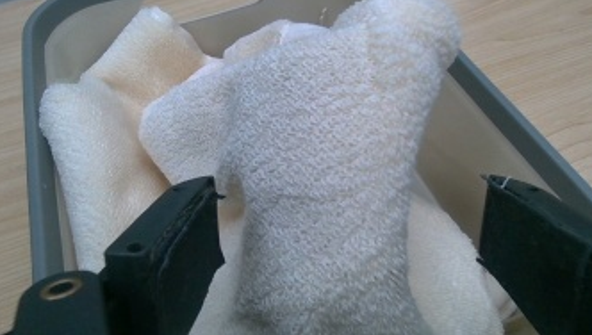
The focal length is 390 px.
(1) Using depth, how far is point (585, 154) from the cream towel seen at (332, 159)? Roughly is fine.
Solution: Around 25 centimeters.
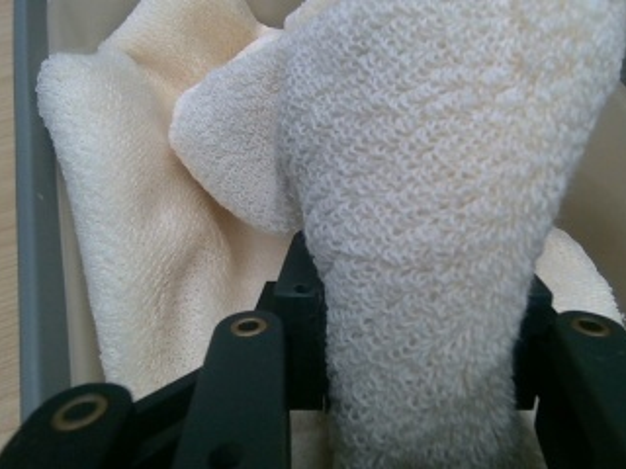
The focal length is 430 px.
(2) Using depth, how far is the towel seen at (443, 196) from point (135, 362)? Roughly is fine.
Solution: Around 9 centimeters.
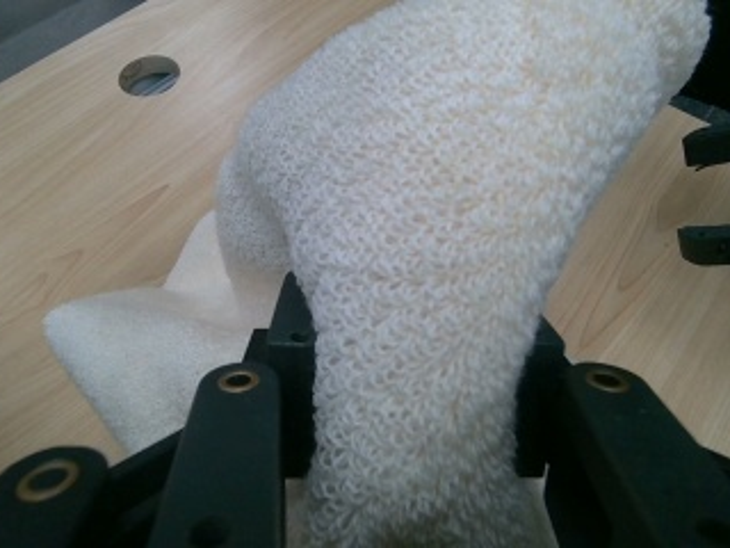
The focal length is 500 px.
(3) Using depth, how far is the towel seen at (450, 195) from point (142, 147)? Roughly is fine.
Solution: Around 34 centimeters.
